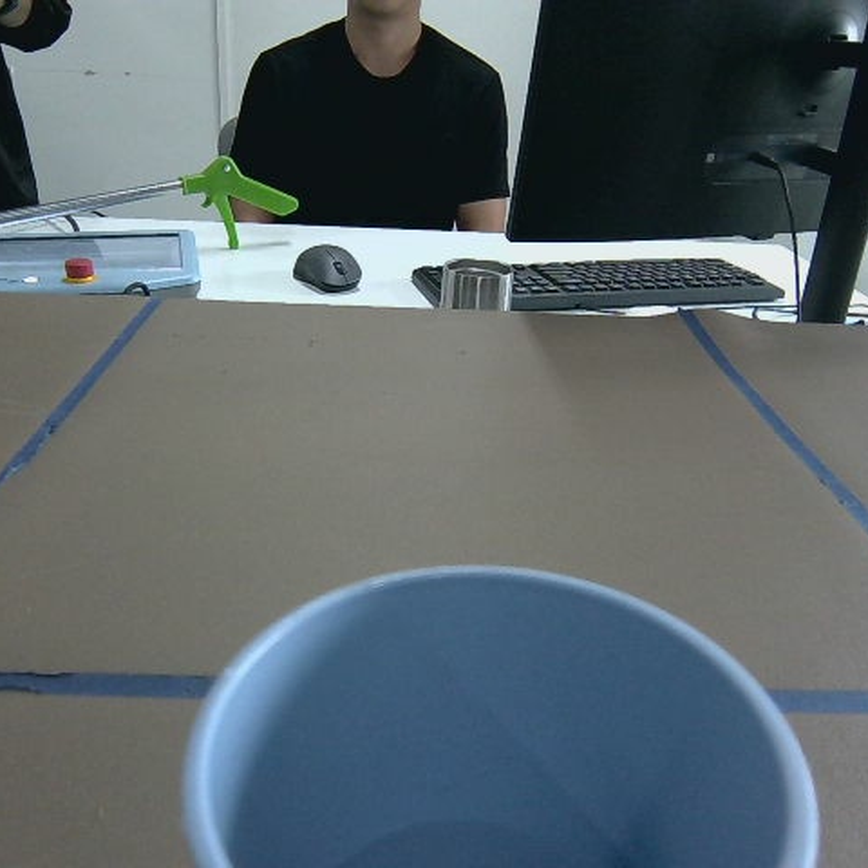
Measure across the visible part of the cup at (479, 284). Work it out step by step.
Actual span ≈ 5.5 cm
Opposite edges: (442, 283), (511, 285)
Apparent span = √((511 - 442)² + (285 - 283)²) = 69 px
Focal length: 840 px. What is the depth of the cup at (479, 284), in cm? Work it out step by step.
Depth = focal length · actual span / apparent span = 840 · 5.5 / 69 = 67.0 cm
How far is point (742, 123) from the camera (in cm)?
70.0
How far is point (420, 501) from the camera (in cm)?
38.8
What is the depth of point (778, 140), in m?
0.72
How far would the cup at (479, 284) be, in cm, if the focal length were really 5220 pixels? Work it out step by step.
Depth = focal length · actual span / apparent span = 5220 · 5.5 / 69 = 416.1 cm
